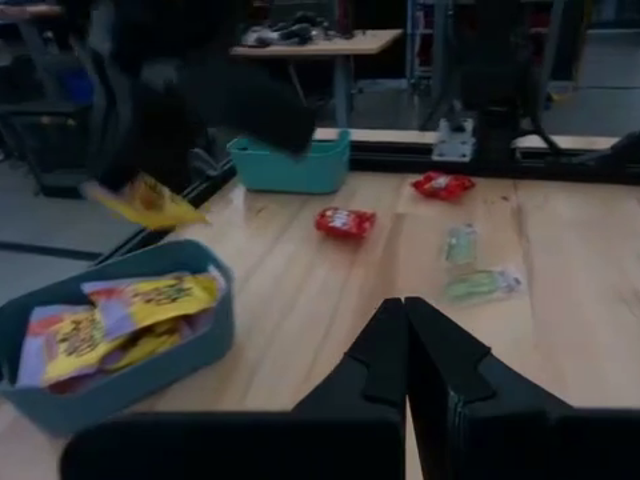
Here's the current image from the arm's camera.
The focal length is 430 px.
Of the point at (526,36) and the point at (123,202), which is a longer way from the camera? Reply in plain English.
Probably the point at (526,36).
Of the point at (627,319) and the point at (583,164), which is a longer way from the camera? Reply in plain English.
Probably the point at (583,164).
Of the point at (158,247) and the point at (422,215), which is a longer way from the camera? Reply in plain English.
Probably the point at (422,215).
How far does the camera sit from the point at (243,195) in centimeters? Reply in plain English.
Its depth is about 58.2 cm.
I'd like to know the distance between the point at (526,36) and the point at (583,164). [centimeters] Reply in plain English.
The distance is about 17.6 cm.
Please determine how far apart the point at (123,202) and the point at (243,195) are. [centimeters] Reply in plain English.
Around 32.4 cm, point to point.
